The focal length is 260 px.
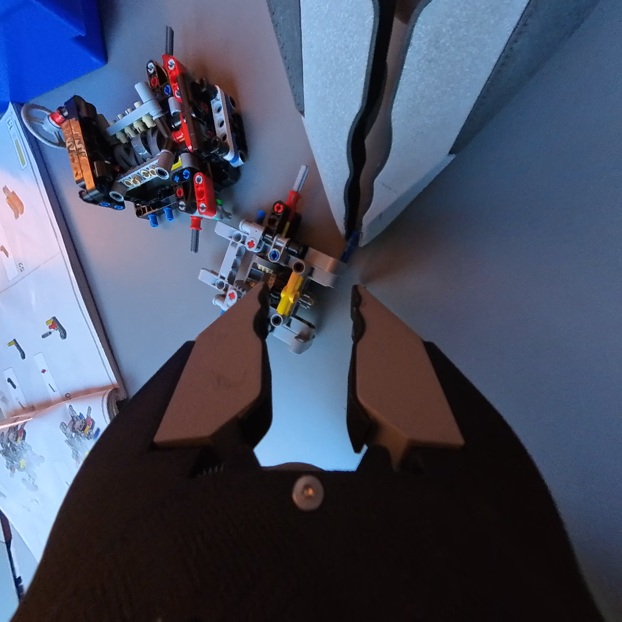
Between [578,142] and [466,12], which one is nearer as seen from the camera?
[466,12]

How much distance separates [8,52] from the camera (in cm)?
17.6

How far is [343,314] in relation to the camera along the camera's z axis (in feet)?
0.53

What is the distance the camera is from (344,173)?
4.50 inches

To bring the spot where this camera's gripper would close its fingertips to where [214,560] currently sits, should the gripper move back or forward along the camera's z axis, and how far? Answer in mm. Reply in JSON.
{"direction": "back", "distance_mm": 110}

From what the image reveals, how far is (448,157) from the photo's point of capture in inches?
3.67

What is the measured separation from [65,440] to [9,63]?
297 mm

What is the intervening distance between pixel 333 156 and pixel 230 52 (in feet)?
0.41

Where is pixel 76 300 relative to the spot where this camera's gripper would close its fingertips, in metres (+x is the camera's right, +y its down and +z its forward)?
(-0.204, 0.006, 0.075)

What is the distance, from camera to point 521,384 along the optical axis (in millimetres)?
136

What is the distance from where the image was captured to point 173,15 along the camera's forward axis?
173 mm

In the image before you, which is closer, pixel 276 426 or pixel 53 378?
pixel 276 426

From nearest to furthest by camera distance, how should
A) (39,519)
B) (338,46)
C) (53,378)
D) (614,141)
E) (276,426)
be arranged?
(338,46), (614,141), (276,426), (53,378), (39,519)

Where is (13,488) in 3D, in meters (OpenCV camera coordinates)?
(-0.300, 0.179, 0.263)

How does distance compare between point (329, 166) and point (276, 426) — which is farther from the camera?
point (276, 426)

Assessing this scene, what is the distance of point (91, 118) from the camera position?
0.484 ft

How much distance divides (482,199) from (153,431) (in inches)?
6.55

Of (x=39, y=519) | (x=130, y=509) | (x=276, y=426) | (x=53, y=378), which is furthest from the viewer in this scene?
(x=39, y=519)

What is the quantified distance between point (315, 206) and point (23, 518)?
0.43m

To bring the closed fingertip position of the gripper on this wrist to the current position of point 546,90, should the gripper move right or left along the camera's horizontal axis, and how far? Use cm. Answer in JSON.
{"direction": "right", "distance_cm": 10.7}

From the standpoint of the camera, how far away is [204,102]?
0.496ft

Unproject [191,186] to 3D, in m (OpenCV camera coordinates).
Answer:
(-0.071, -0.075, 0.156)

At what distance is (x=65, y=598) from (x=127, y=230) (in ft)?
0.75

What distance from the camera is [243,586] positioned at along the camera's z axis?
40 millimetres

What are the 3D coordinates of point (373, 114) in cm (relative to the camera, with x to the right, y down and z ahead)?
(3.2, -10.0, 13.2)

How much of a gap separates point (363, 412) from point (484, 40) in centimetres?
10.4

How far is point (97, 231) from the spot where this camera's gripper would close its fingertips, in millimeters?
198
